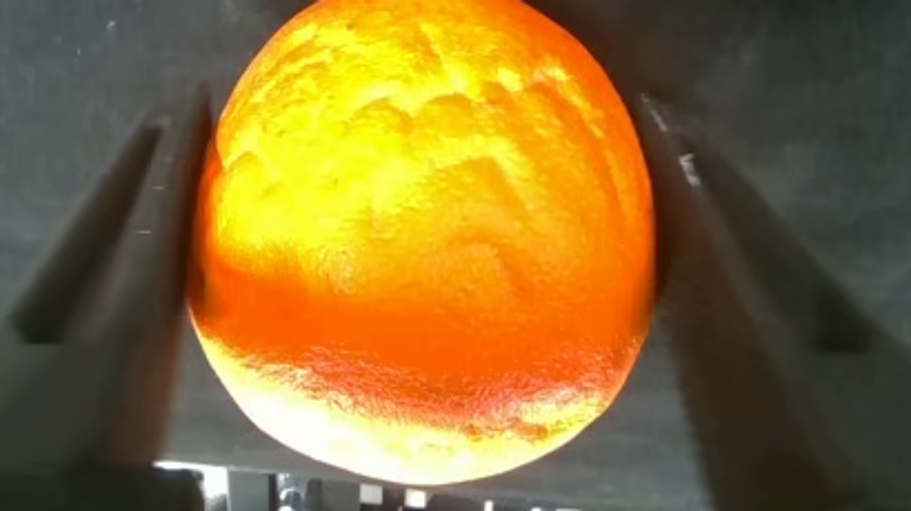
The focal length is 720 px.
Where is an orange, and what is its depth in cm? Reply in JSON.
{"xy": [425, 289], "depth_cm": 8.8}
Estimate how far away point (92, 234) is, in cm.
9.3
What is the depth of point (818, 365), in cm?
7.6
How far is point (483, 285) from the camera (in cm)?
8.8
